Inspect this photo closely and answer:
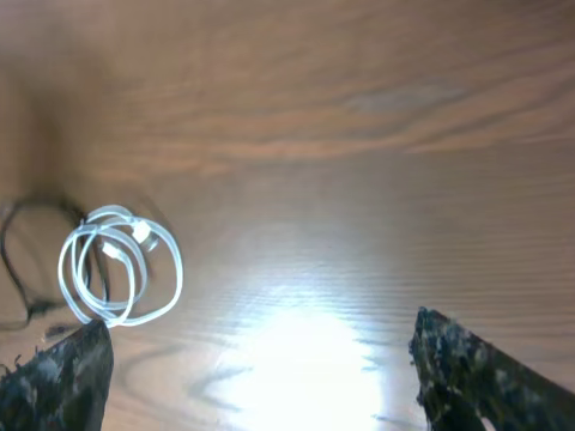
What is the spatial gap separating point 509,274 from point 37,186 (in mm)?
478

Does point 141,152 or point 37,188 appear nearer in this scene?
point 141,152

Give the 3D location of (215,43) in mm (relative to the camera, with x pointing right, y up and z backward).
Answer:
(-67, 159, -353)

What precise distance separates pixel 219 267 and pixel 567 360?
0.287 metres

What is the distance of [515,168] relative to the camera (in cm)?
30.4

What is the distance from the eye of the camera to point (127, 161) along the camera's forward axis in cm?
38.9

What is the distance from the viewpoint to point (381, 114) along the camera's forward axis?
324 millimetres

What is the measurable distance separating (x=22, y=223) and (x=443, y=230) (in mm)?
454

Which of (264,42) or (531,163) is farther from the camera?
(264,42)

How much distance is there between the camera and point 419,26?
12.21 inches

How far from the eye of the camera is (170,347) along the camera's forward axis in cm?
39.8

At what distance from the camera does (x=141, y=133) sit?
38.1 cm

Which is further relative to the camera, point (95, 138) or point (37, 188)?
point (37, 188)

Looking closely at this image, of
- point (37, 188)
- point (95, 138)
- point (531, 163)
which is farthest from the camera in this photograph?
point (37, 188)

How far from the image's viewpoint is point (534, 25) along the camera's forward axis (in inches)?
11.51

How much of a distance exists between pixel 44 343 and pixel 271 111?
0.385 metres

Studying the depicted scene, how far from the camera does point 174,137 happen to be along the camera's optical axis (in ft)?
1.223

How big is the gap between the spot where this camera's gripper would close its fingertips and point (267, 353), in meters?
0.293

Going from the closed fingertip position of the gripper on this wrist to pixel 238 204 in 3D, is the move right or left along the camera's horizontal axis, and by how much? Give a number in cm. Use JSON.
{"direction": "left", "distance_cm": 3.7}

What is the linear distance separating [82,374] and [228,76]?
32.0 cm

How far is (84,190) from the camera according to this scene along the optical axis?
0.407 meters

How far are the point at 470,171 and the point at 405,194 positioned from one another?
50 millimetres

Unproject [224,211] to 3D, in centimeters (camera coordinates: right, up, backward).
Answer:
(-6.1, 0.4, -36.7)

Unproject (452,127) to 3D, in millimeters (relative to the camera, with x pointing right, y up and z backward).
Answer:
(126, 68, -312)

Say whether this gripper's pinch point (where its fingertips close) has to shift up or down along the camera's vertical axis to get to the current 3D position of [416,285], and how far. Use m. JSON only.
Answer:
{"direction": "down", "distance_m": 0.023}

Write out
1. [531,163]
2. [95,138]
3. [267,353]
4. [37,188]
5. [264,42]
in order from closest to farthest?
[531,163], [264,42], [267,353], [95,138], [37,188]

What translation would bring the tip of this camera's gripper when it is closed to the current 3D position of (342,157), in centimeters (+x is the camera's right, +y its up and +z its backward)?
(5.4, 8.4, -24.0)
